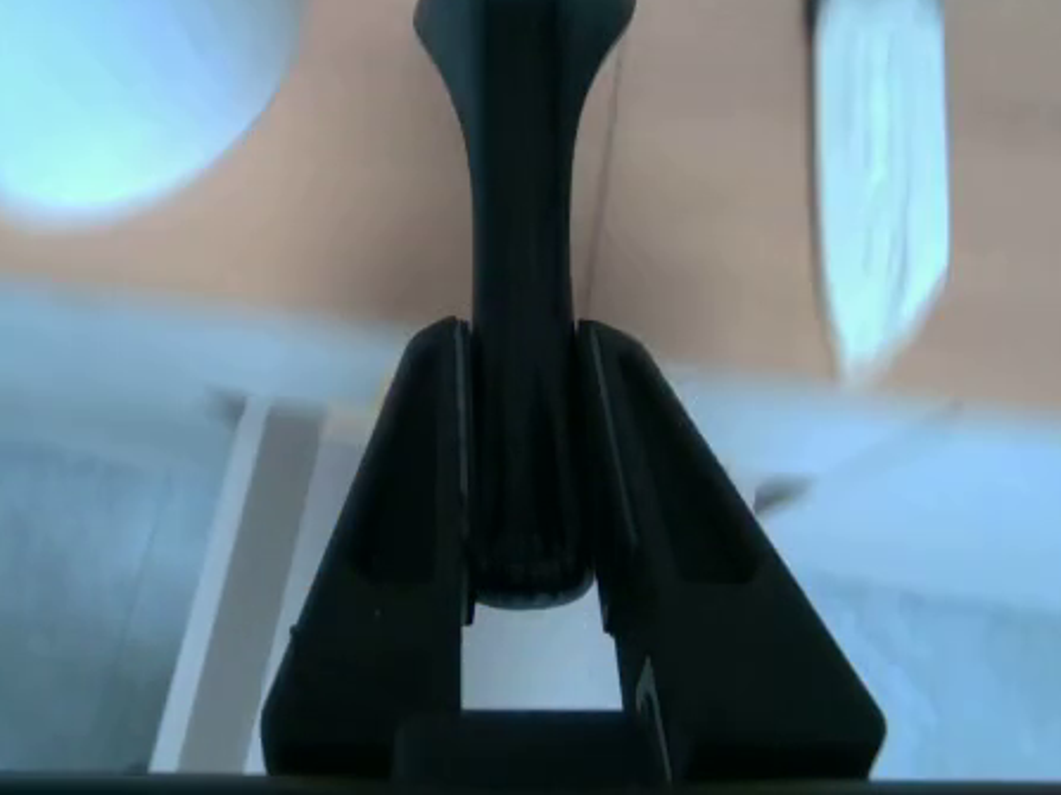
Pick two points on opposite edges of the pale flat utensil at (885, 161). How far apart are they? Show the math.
True span ≈ 5.0 cm
Edge pixels: (814, 163), (949, 160)
Apparent span = √((949 − 814)² + (163 − 160)²) = 135 px
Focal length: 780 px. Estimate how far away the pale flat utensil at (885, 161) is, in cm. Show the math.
Distance = focal length × true span ÷ apparent span = 780 × 5.0 ÷ 135 = 28.9 cm
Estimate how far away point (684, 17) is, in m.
0.33
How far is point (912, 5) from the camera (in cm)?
30.8
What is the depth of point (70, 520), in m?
1.07
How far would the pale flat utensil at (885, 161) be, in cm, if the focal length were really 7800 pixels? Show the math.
Distance = focal length × true span ÷ apparent span = 7800 × 5.0 ÷ 135 = 288.9 cm
